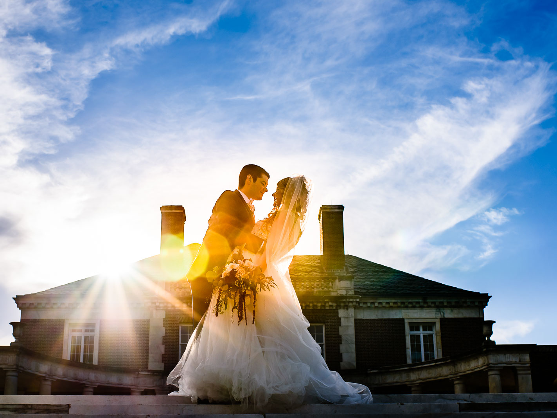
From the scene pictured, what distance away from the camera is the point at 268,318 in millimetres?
5956

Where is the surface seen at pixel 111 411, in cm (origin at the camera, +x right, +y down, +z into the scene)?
(-150, 182, 529)

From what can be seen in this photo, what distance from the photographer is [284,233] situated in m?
6.28

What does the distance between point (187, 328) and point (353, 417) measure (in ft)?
68.1

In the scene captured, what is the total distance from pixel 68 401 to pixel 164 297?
1973 cm

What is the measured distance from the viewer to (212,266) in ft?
20.4

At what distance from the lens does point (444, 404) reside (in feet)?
17.7

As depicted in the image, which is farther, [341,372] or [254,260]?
[341,372]

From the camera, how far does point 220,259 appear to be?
20.4 feet

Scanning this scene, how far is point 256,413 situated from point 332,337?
1995cm

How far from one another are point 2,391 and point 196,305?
57.6 feet

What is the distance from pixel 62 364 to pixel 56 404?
14059 millimetres

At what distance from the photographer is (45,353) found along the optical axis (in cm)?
2474

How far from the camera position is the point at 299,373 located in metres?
5.56

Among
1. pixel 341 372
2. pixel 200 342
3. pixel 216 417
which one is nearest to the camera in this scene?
pixel 216 417

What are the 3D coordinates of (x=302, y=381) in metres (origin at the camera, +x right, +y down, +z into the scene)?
(0.23, 1.61, 5.50)

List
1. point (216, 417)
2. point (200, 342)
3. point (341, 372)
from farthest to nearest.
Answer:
point (341, 372) > point (200, 342) > point (216, 417)

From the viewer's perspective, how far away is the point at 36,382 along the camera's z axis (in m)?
20.5

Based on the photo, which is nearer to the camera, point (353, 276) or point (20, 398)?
point (20, 398)

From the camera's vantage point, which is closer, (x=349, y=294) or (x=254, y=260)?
(x=254, y=260)

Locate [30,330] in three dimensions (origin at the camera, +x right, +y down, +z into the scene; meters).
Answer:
(-10.47, 5.14, 24.76)

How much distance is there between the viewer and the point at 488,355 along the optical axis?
671 inches

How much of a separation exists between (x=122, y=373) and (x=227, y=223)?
1654cm
